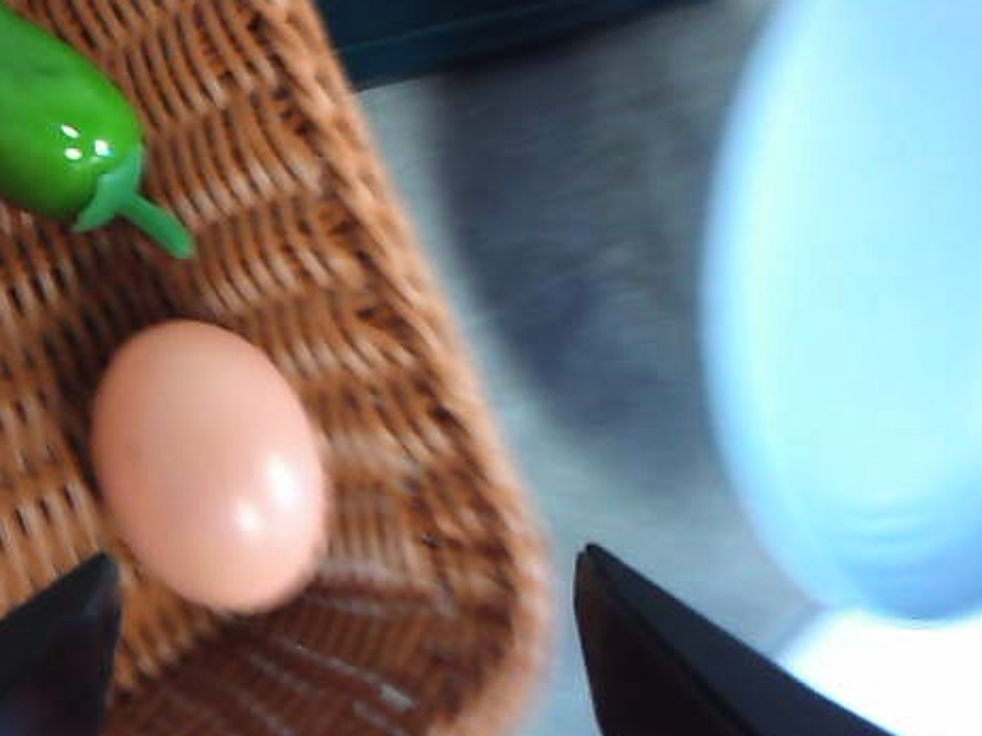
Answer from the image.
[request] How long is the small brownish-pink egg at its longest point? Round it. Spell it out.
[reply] Six centimetres
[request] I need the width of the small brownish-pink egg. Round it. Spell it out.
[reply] Four centimetres
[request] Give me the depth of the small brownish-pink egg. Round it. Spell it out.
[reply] Nineteen centimetres
